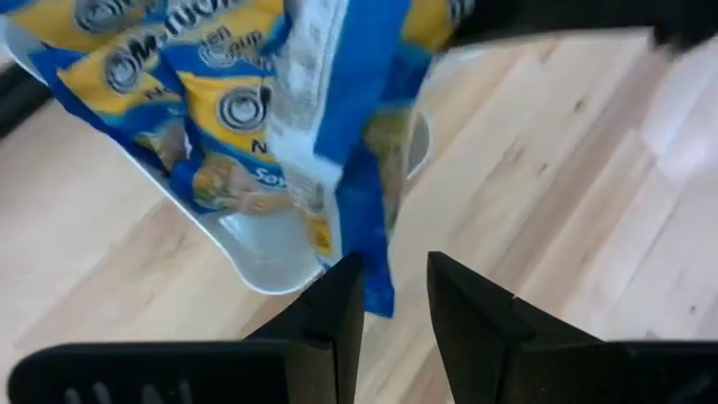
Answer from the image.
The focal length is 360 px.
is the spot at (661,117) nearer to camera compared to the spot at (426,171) no
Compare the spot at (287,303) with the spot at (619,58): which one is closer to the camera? the spot at (287,303)
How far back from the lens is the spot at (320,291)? 7.8 centimetres
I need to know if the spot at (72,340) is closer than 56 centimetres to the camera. yes
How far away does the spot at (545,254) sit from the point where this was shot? 32.5 centimetres
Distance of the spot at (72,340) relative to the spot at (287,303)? 13.8 centimetres
